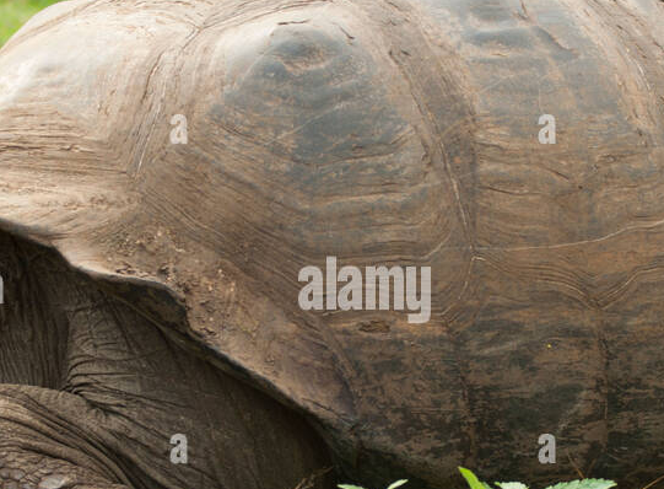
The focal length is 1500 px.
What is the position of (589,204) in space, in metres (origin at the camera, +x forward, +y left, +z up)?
(3.35, -0.58, 0.09)

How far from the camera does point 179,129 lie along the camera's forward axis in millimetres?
3370

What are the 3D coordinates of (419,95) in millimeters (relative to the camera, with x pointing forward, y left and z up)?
(3373, -195, 332)

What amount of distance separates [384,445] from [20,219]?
36.3 inches

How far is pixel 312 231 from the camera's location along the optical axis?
10.6 feet

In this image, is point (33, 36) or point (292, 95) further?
point (33, 36)

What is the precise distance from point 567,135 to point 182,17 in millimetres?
980

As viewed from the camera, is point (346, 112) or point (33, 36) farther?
point (33, 36)

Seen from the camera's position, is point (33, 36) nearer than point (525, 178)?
No

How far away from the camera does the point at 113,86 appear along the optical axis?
3.51 meters

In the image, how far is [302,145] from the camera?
10.8 ft

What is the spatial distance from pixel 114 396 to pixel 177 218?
44cm

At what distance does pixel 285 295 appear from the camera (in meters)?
3.22

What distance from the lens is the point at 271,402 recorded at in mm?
3343

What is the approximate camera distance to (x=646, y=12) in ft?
12.3

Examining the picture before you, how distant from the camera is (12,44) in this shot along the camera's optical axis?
401cm

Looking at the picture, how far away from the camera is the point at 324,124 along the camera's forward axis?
3.30 meters

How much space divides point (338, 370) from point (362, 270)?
22cm

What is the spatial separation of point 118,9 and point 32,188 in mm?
681

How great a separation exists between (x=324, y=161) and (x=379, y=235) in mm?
203

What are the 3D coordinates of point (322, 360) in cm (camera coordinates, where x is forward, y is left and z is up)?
(321, 2, -25)
